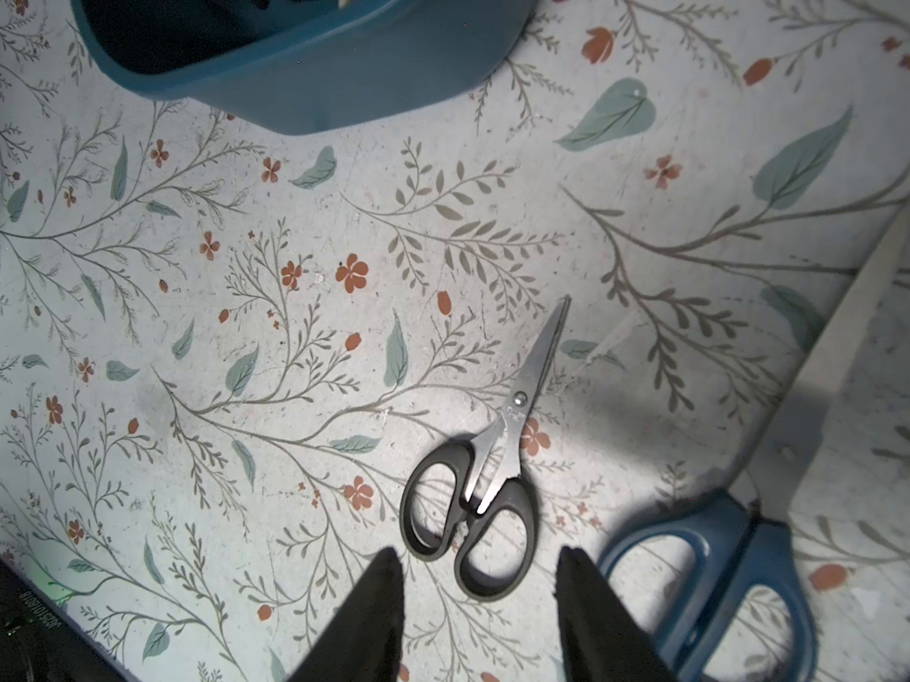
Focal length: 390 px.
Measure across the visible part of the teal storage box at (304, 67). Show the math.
Physical span ≈ 13.3 cm
Edges: (99, 67), (495, 67)
Span in pixels = 495 − 99 = 396 px
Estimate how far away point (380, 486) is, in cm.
18.0
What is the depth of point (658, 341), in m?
0.139
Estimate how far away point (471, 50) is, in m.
0.132
